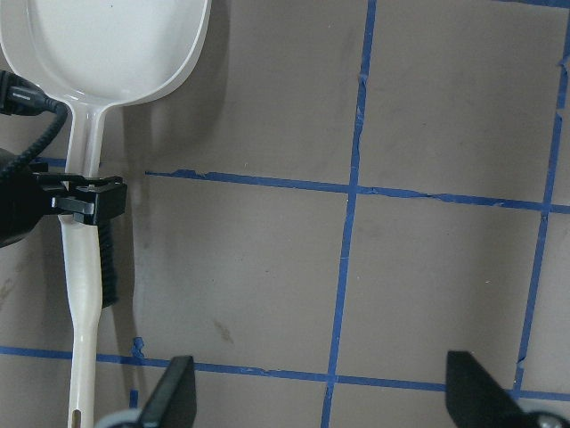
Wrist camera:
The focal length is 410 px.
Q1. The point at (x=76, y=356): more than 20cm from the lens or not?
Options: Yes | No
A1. Yes

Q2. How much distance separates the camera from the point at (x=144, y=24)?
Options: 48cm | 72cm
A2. 48cm

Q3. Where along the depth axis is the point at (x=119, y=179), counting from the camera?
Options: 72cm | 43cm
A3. 43cm

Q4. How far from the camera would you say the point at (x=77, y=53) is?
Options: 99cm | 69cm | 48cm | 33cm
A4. 48cm

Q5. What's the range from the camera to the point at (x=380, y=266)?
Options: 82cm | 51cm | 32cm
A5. 51cm

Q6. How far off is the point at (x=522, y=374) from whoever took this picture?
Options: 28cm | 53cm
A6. 53cm

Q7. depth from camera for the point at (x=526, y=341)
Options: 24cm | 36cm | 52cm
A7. 52cm

